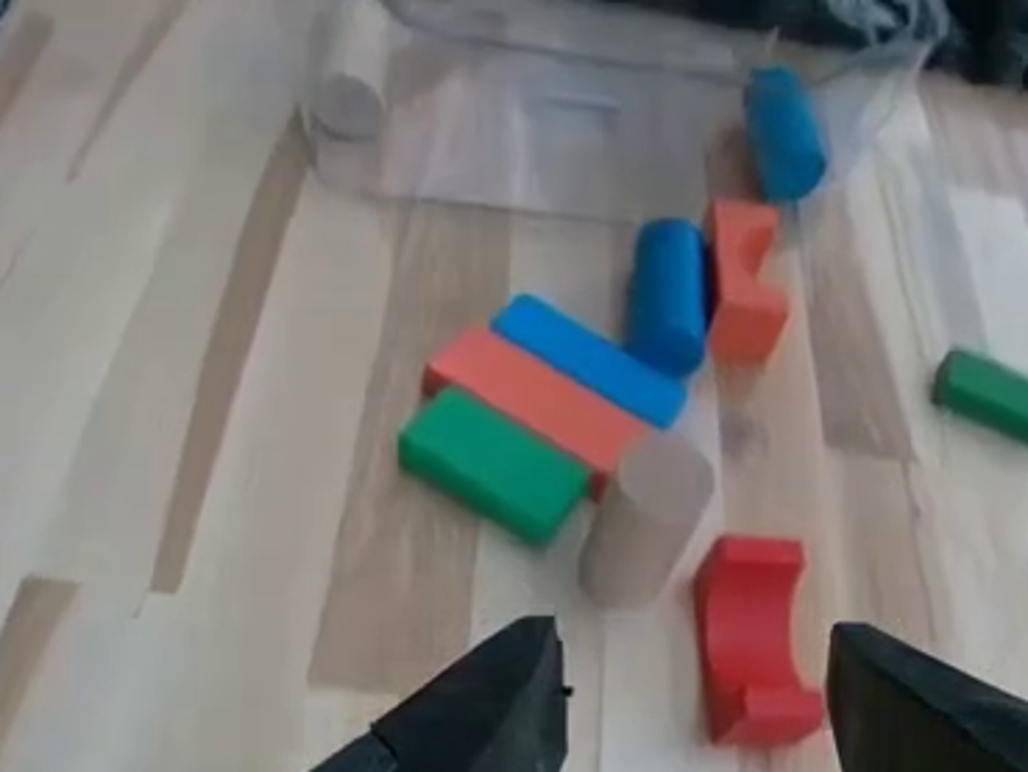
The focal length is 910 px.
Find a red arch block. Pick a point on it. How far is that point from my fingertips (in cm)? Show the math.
Where the fingertips would meet: pixel (701, 653), depth ~ 10.9 cm
Red arch block: pixel (753, 636), depth ~ 29.5 cm
Forward = object depth - fingertip depth = 29.5 - 10.9 = 18.6 cm
Right of the fingertips ~ 3.5 cm
Down from the fingertips ~ 2.6 cm
Straight-line distance = sqrt(forward**2 + right**2 + down**2) = sqrt(18.6**2 + 3.5**2 + 2.6**2) = 19.1 cm
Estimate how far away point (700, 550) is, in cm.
32.1
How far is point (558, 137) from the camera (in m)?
0.423
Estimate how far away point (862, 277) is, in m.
0.416
